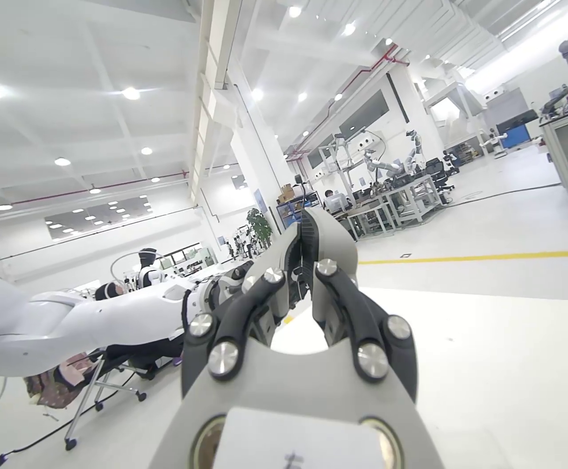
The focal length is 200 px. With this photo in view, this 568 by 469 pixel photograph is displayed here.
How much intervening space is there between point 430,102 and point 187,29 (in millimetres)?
6548

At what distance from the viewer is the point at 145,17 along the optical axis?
3.208 metres

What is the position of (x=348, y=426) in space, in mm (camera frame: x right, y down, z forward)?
(11, 49, 47)

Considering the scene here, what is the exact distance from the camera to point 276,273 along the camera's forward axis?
86mm

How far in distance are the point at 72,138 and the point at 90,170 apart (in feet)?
3.901

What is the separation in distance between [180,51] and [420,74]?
6.722 meters

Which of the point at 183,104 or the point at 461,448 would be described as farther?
the point at 183,104

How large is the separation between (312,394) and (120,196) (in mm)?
8239

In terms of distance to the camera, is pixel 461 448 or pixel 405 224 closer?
pixel 461 448

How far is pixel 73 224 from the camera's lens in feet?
18.022

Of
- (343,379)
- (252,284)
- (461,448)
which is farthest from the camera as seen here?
(461,448)

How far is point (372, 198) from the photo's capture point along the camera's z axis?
14.637ft

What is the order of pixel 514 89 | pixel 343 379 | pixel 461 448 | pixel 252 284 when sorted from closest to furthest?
pixel 343 379, pixel 252 284, pixel 461 448, pixel 514 89

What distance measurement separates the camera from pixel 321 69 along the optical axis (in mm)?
5419

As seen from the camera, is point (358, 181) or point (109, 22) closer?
point (109, 22)

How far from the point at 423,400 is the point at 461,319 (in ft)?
0.717

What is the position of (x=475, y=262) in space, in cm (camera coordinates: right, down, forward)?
(168.8, 41.2, 191.0)

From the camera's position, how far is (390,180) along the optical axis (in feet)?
14.165

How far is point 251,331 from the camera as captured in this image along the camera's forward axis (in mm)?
72

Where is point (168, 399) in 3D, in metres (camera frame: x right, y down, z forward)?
(-1.176, 1.595, 1.756)

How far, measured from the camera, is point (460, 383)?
1.095ft

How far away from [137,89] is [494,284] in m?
6.412

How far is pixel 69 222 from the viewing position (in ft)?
17.895
